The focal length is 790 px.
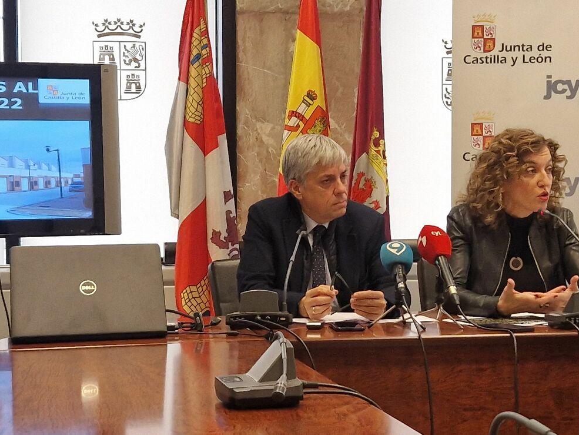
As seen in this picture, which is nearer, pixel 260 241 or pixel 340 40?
pixel 260 241

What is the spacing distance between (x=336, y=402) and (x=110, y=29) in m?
3.28

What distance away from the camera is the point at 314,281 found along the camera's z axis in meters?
2.67

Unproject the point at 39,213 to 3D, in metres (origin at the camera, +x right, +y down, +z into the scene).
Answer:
(-0.79, -0.01, 2.50)

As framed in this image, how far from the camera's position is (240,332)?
2034 millimetres

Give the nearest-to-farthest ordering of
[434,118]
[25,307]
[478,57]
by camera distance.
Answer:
[25,307], [478,57], [434,118]

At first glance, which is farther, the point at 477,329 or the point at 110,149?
the point at 110,149

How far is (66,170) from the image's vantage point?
2.51 metres

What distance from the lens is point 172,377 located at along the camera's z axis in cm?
143

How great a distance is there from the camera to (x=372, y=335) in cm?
200

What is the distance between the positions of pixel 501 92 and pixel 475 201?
98 cm

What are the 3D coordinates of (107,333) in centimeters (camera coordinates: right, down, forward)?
(-43, 28, 189)

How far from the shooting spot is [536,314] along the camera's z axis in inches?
98.2

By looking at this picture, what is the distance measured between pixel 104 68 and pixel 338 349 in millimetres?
1230

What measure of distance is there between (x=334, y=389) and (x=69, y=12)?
3.28 meters

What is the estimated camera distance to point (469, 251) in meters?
2.84

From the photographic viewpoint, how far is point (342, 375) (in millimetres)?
1976

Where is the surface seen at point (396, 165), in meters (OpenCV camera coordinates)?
(0.59, -0.29, 4.39)

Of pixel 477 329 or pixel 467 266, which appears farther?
pixel 467 266

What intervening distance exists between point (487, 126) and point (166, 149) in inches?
59.3

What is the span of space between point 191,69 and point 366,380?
7.05 feet

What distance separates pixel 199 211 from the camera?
3.73 metres

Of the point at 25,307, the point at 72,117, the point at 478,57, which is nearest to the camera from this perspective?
the point at 25,307
